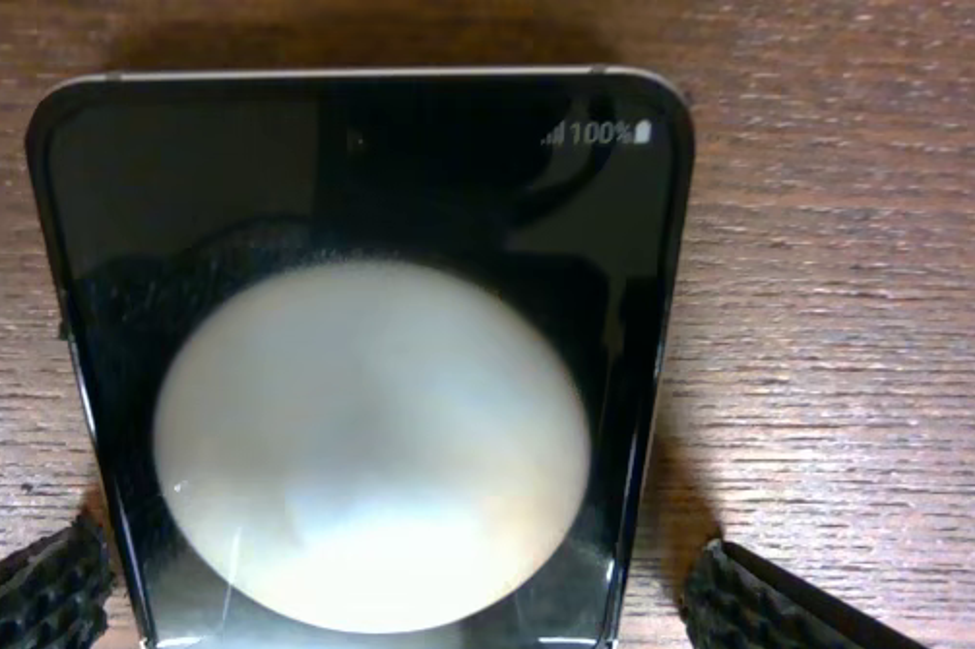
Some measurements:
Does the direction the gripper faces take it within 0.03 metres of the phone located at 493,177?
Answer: nope
